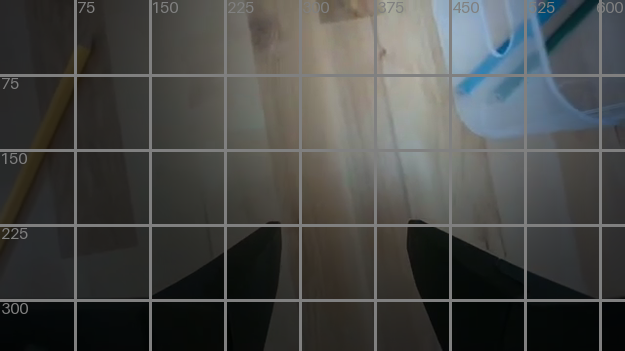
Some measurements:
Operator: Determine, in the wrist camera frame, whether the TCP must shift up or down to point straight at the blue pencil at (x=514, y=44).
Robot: up
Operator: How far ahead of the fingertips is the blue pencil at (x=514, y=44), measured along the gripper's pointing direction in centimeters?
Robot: 11.7
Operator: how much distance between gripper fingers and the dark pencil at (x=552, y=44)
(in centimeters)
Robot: 18.8
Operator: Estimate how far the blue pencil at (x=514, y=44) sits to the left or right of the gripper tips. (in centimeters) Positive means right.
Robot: 11.4
